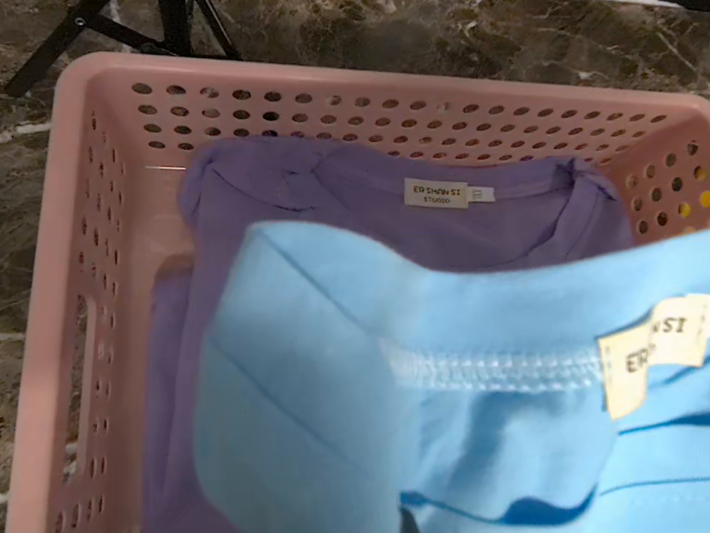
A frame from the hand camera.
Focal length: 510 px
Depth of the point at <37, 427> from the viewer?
around 17.5 centimetres
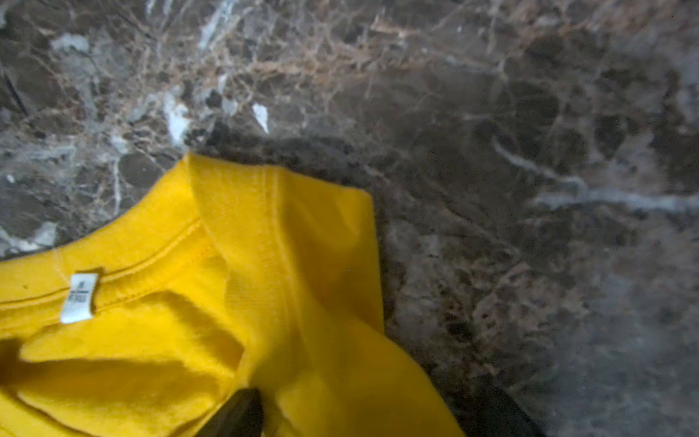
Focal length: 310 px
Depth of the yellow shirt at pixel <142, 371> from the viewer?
around 11.6 centimetres
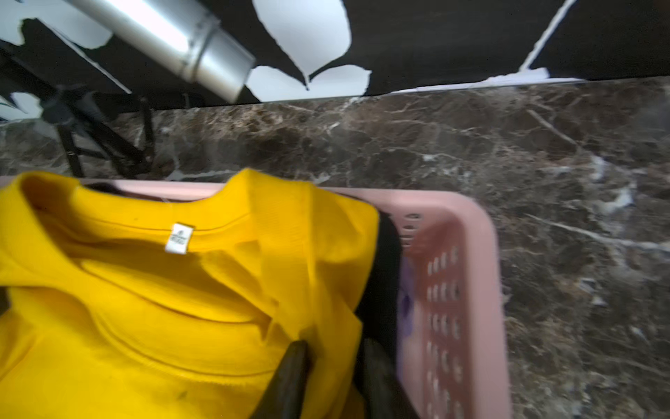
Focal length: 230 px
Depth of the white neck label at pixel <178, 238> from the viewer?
around 14.1 centimetres
